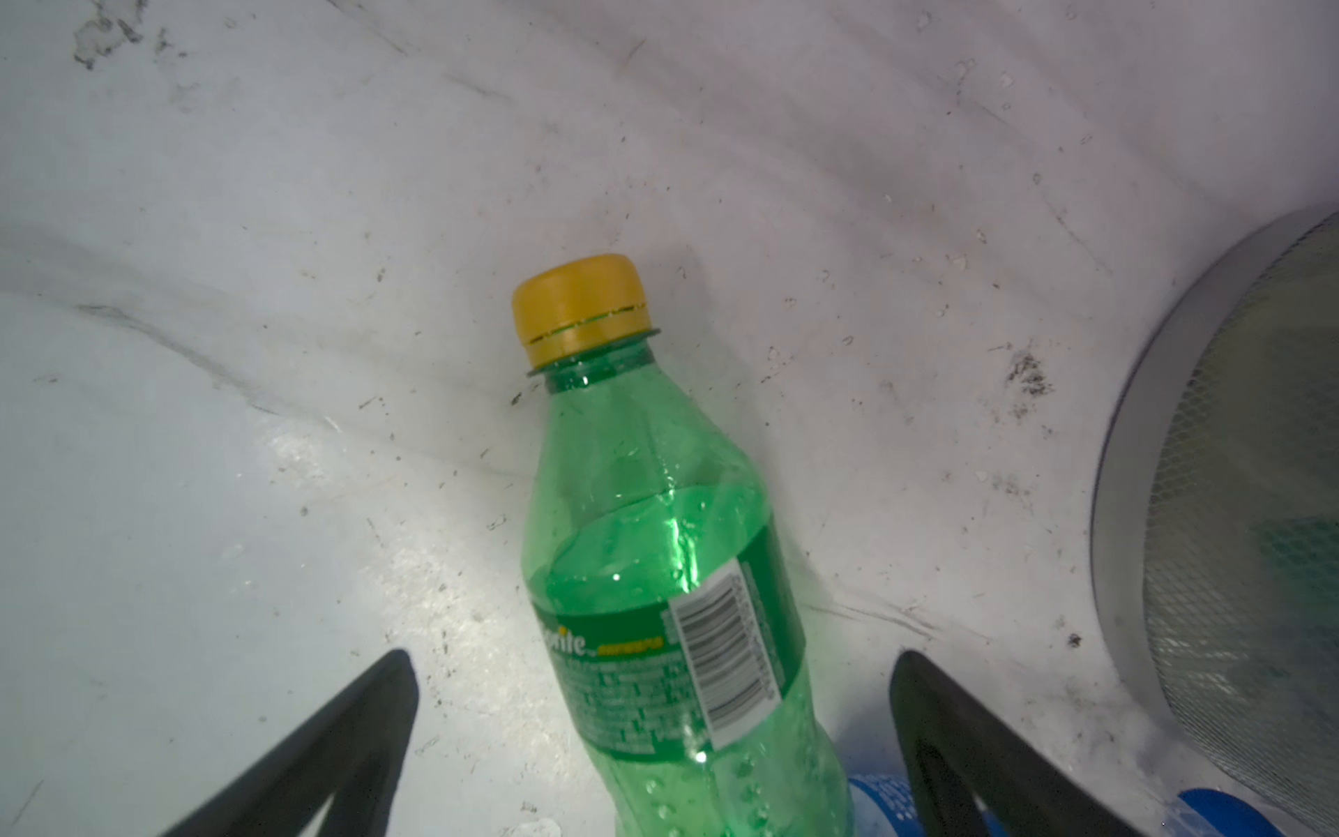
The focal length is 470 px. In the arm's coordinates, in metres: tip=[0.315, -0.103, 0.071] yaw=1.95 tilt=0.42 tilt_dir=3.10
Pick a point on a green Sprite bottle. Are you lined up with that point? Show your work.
Green Sprite bottle: at (653, 568)
Spot straight below the gripper: (652, 684)
Error right in the picture: about 0.000 m
Error up in the picture: about 0.024 m
Picture right, in the arm's axes = (cos(yaw), sin(yaw)) = (cos(1.95), sin(1.95)) = (-0.370, 0.929)
Picture up, in the arm's axes = (-sin(yaw), cos(yaw)) = (-0.929, -0.370)
Move = error right * picture right + error up * picture up = 0.000 * (-0.370, 0.929) + 0.024 * (-0.929, -0.370) = (-0.022, -0.009) m
Target = tip + move = (0.315, -0.103) + (-0.022, -0.009) = (0.293, -0.112) m
Length of the move = sqrt((-0.022)^2 + (-0.009)^2) = 0.024 m
Lined up (within 0.02 m)? 0.024 >= 0.02, so no
